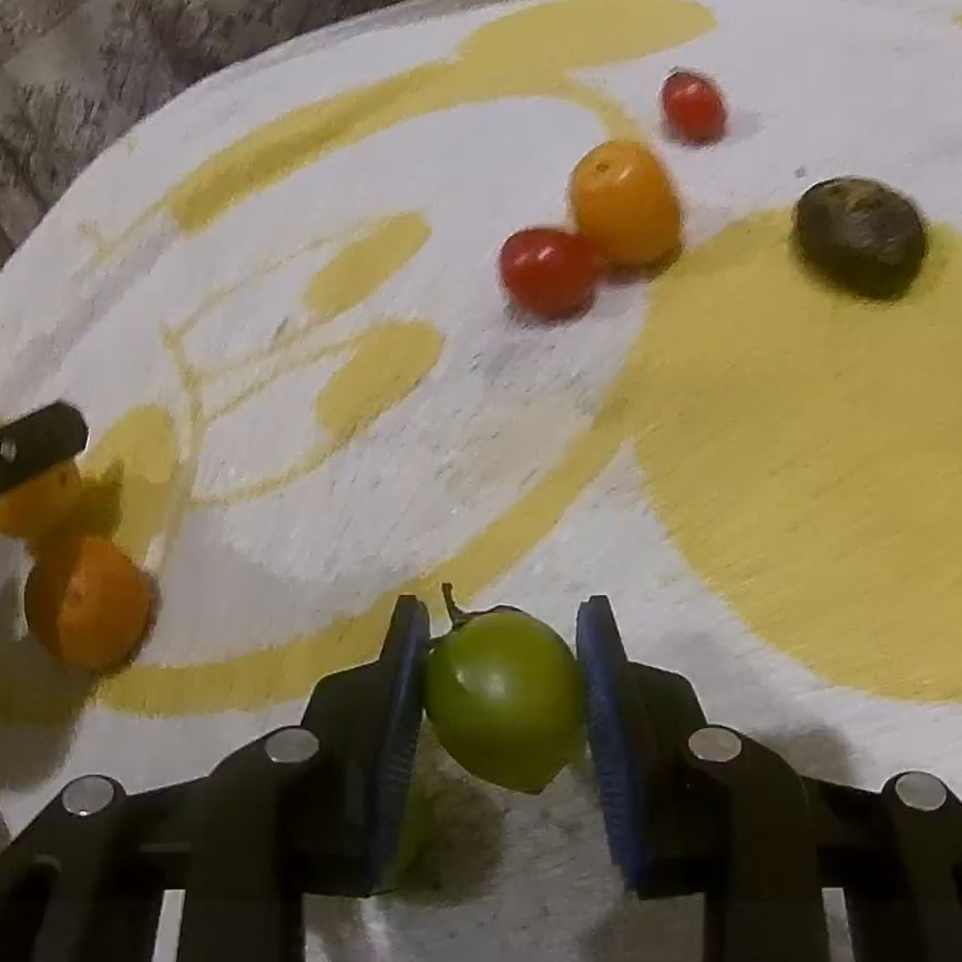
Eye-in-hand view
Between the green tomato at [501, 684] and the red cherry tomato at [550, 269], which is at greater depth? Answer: The red cherry tomato
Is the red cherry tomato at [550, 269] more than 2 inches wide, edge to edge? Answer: Nope
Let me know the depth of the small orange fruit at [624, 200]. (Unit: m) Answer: About 0.180 metres
